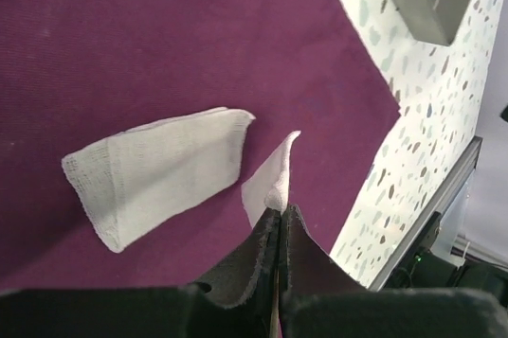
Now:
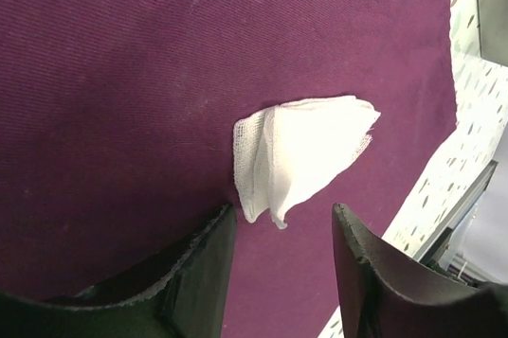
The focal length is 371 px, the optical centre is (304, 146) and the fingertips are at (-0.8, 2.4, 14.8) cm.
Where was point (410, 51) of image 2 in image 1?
[300, 49]
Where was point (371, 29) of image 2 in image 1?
[229, 36]
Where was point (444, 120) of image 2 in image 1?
[379, 110]
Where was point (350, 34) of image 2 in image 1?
[198, 46]
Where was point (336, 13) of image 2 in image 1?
[168, 29]
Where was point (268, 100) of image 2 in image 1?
[103, 130]
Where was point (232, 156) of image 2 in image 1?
[73, 190]
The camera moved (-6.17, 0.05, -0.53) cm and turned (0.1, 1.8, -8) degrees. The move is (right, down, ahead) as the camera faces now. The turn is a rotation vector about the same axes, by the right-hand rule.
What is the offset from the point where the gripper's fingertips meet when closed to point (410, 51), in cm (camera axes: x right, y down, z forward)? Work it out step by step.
Same point in image 1: (300, 49)
Lens distortion: small
Corrected for the turn = (300, 49) rotated by (-0.1, -1.8, 8) degrees = (302, 49)
Shift in x = 302 - 410 = -108 px
Pixels from centre = 302 - 304 = -2 px
Depth = (focal length * move right - pixels from centre * move ahead) / shift = (371 * (-6.17) - (-2) * (-0.53)) / (-108) = (-2289.07 - 1.06) / (-108) = -2290.13 / (-108) = 21.2 cm
Right of the camera = (x - centre x) * depth / focal length = (410 - 304) * 21.2 / 371 = 6.1 cm
Down from the camera = (y - centre y) * depth / focal length = (51 - 146) * 21.2 / 371 = -5.4 cm
From the fingertips = (right, down, depth) - fingertips = (6.1, -5.4, 21.2) - (-0.8, 2.4, 14.8) = (6.9, -7.8, 6.4) cm
Would closing now pinch that exact spot? no
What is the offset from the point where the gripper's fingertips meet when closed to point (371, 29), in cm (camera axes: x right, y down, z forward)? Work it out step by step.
Same point in image 1: (229, 36)
Lens distortion: small
Corrected for the turn = (229, 36) rotated by (-0.1, -1.8, 8) degrees = (233, 26)
Shift in x = 233 - 371 = -138 px
Pixels from centre = 233 - 304 = -71 px
Depth = (focal length * move right - pixels from centre * move ahead) / shift = (371 * (-6.17) - (-71) * (-0.53)) / (-138) = (-2289.07 - 37.63) / (-138) = -2326.7 / (-138) = 16.9 cm
Right of the camera = (x - centre x) * depth / focal length = (371 - 304) * 16.9 / 371 = 3.1 cm
Down from the camera = (y - centre y) * depth / focal length = (29 - 146) * 16.9 / 371 = -5.3 cm
From the fingertips = (right, down, depth) - fingertips = (3.1, -5.3, 16.9) - (-0.8, 2.4, 14.8) = (3.9, -7.7, 2.1) cm
Would closing now pinch that exact spot? no
